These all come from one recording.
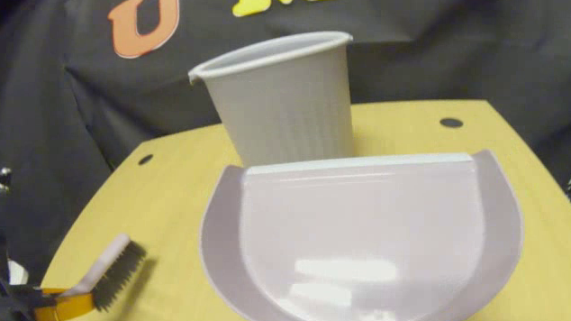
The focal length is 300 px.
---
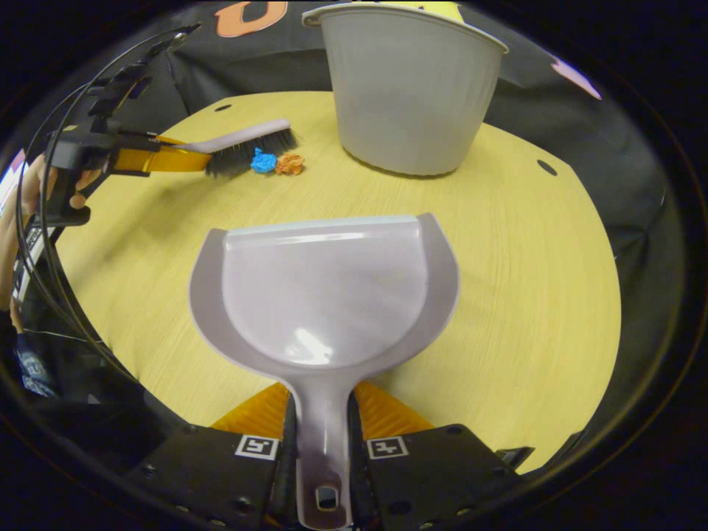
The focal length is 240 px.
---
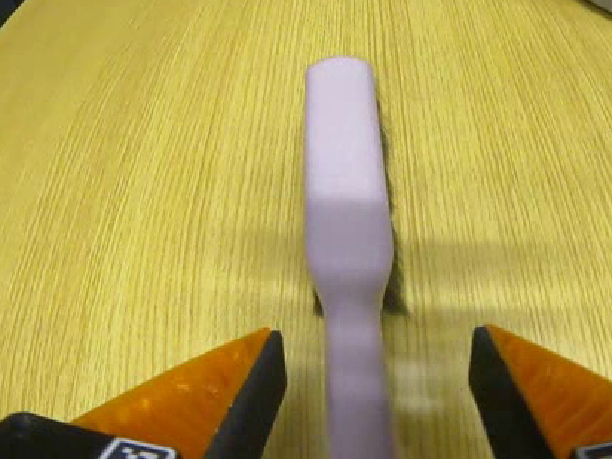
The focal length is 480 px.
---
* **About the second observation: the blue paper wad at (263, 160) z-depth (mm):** 218
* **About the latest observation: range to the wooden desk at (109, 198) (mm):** 277
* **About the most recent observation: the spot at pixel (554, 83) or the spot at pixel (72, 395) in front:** spot at pixel (72, 395)
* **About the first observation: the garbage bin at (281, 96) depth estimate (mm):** 322
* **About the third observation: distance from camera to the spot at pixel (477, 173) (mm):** 241
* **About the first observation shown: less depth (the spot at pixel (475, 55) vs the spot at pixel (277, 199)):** spot at pixel (277, 199)
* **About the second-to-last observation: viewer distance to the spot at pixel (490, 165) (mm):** 250
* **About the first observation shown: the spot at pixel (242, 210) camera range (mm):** 185
